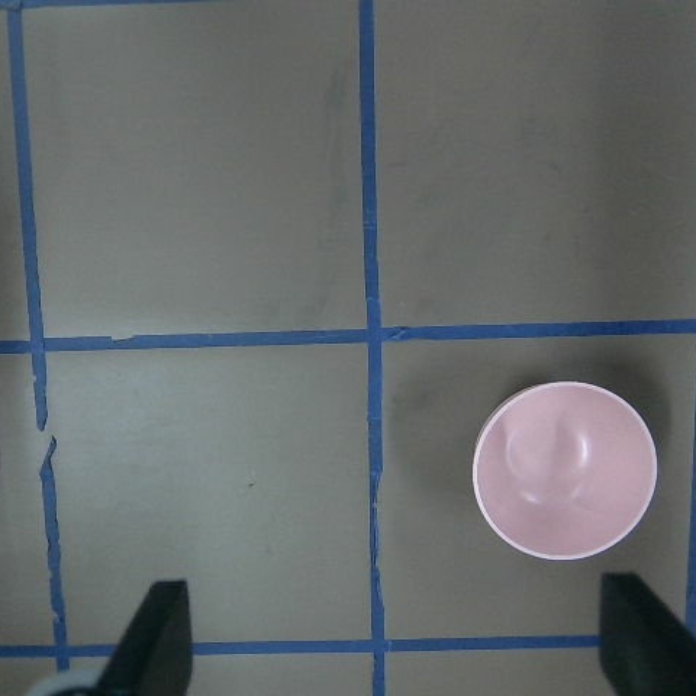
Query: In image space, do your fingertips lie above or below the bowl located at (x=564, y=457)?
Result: The fingertips appear below the bowl located at (x=564, y=457) in the picture.
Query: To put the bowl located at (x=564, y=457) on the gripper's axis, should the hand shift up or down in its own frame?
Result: Go down.
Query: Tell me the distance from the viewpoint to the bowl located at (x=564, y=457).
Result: Roughly 0.486 m from the viewpoint.
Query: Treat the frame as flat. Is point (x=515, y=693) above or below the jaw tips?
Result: Point (x=515, y=693) appears below the jaw tips in the frame.
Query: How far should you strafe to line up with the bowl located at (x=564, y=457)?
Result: Close to 0.147 m to the right.
